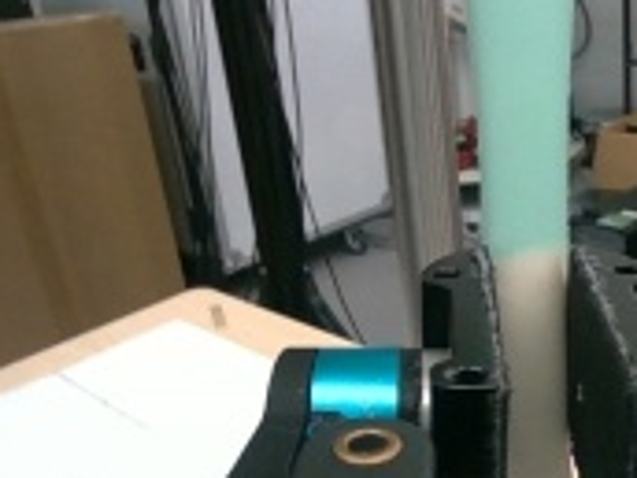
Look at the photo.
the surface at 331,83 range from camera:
2.65 m
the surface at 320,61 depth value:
2.61 m
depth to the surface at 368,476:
0.06 m
